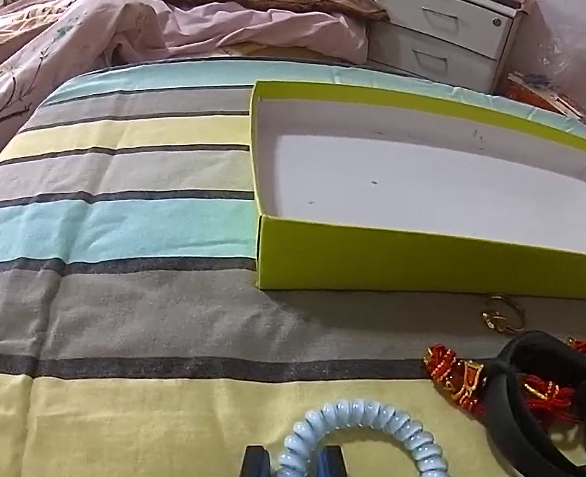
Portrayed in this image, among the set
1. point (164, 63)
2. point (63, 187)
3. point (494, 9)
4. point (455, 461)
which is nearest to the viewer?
point (455, 461)

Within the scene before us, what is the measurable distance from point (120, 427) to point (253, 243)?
3.79 inches

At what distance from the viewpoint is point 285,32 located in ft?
2.984

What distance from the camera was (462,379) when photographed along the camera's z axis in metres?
0.139

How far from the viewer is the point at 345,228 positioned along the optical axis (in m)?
0.148

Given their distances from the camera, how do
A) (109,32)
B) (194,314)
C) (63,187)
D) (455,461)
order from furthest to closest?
(109,32) > (63,187) > (194,314) > (455,461)

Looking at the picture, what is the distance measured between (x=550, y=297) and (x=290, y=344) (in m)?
0.134

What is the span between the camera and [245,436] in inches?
4.71

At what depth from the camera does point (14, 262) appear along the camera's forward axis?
0.539 feet

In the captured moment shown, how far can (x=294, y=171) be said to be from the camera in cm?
23.4

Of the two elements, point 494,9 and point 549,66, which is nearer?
point 494,9

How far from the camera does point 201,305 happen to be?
157mm

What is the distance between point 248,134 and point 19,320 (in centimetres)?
17.6

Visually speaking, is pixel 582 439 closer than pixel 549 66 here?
Yes

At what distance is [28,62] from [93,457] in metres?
0.570

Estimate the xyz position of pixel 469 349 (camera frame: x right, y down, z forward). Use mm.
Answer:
(70, 41, 156)

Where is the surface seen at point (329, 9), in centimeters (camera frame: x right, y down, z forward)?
(9.3, -63.6, 105.0)

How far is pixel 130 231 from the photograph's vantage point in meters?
0.187

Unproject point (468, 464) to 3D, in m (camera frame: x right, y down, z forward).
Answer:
(0.059, 0.072, 0.119)

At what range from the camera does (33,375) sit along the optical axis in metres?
0.125

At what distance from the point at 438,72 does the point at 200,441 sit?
1273 millimetres

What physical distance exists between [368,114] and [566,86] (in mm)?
1469

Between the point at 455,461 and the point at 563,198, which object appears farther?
the point at 563,198
